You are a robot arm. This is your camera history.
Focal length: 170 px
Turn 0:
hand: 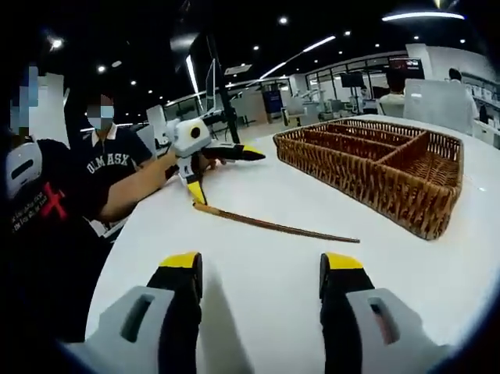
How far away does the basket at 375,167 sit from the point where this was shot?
130mm
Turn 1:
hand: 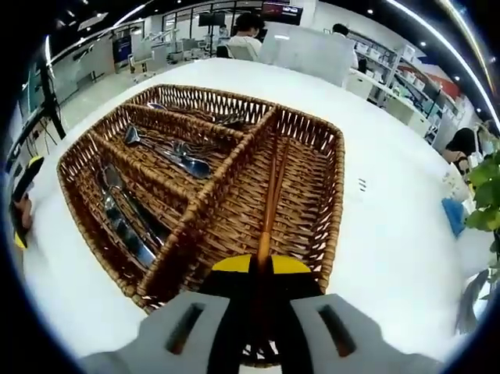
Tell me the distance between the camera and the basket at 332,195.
132mm
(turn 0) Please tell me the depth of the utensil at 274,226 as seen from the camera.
174mm
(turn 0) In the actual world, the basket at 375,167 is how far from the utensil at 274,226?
122mm
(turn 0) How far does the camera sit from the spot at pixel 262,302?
97mm
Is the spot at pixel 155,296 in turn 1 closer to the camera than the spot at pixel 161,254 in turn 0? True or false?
True
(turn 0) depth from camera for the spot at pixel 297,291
99mm
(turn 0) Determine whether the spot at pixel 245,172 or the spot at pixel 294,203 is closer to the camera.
The spot at pixel 294,203
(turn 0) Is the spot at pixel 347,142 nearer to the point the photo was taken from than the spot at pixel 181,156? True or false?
True
